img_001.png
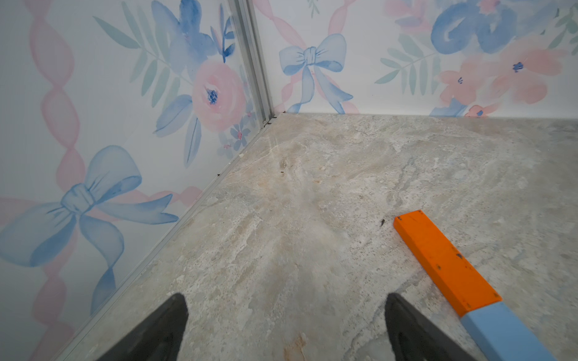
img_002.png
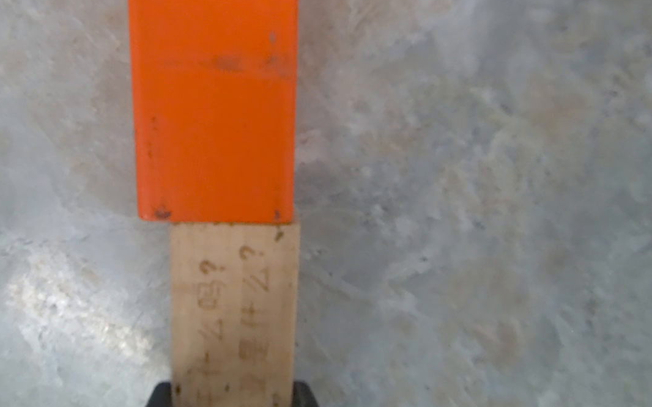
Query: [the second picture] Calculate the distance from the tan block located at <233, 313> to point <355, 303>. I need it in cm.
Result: 3.2
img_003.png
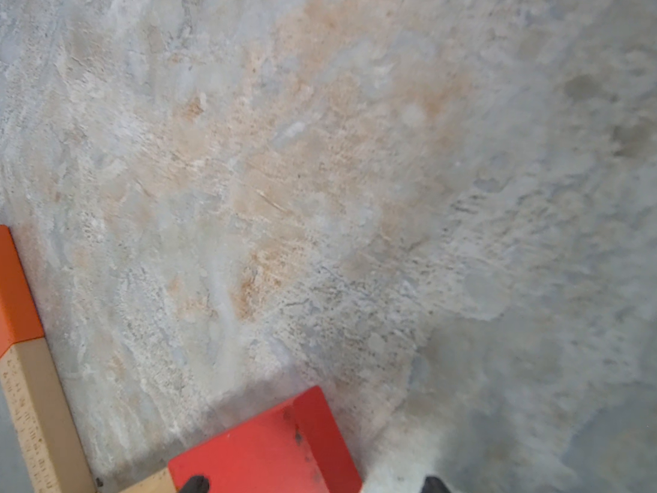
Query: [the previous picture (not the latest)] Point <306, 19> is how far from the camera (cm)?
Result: 8.2
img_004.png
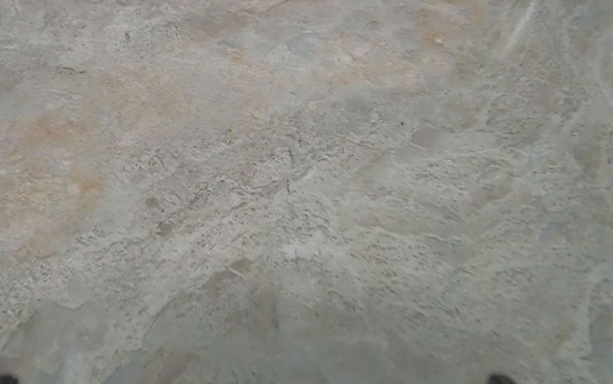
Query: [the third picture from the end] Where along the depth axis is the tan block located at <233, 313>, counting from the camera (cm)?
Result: 7.9
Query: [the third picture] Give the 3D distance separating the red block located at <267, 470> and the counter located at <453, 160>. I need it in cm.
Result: 9.2
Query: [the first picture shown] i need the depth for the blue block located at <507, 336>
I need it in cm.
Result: 13.6
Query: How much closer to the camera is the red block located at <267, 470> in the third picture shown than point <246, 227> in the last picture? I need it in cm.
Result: 9.3
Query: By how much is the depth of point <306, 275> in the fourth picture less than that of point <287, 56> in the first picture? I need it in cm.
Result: 25.0
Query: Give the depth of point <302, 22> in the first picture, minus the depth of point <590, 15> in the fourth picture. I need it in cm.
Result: 8.1
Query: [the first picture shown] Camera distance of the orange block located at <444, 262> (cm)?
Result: 17.6
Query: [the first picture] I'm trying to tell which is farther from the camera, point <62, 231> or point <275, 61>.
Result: point <275, 61>
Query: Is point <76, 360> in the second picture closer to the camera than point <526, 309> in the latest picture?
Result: Yes
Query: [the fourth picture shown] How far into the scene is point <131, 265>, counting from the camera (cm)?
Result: 18.6
